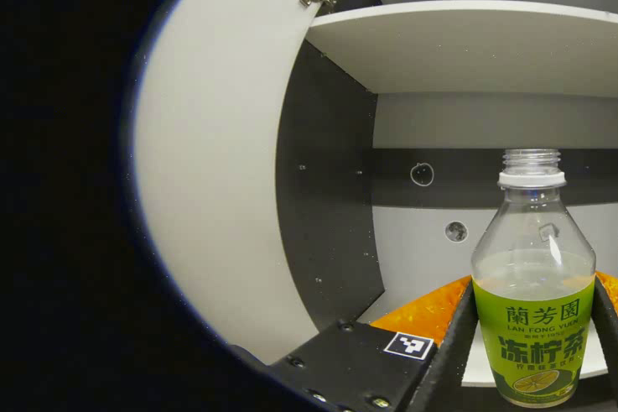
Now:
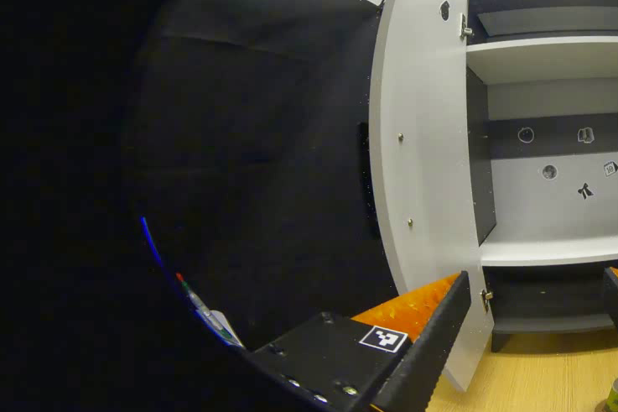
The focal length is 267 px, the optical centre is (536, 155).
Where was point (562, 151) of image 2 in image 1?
[475, 202]
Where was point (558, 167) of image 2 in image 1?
[469, 225]
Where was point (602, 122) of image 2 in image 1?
hidden
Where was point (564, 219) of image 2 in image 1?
hidden
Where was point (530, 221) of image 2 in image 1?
hidden
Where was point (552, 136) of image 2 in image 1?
[461, 178]
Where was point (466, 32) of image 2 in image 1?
out of view
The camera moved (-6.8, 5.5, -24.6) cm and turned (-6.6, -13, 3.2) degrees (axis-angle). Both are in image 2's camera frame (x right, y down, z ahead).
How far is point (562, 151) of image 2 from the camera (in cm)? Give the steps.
Same point in image 1: (475, 202)
Lens distortion: too large to triangulate
Depth: about 70.2 cm
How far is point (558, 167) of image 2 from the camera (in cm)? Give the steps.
Same point in image 1: (469, 225)
Lens distortion: too large to triangulate
Depth: about 70.2 cm
